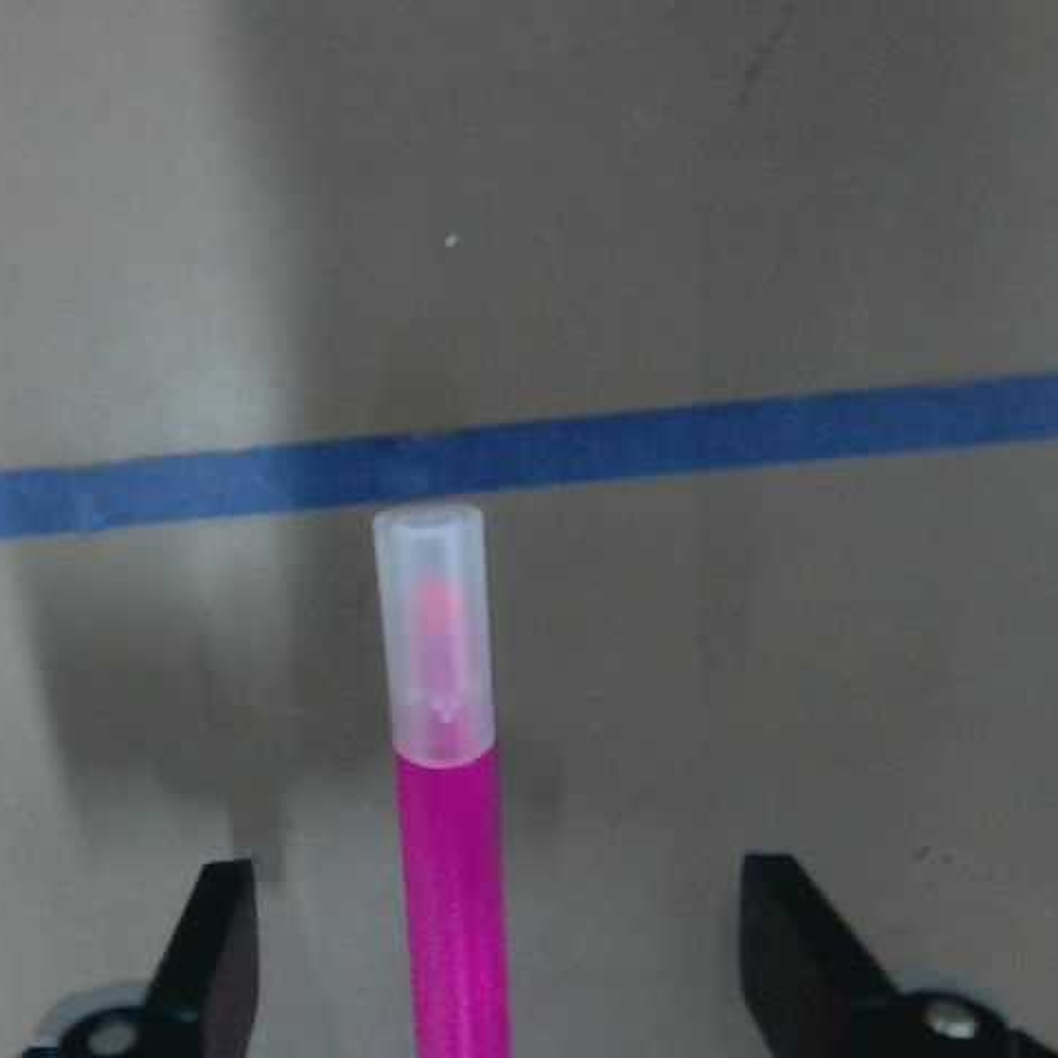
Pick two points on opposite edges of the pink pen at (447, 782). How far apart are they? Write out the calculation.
Physical size ≈ 1.6 cm
Edges: (398, 785), (497, 779)
Apparent size = √((497 - 398)² + (785 - 779)²) = 99 px
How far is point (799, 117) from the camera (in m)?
0.14
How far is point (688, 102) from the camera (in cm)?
14.1
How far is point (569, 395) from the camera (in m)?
0.15
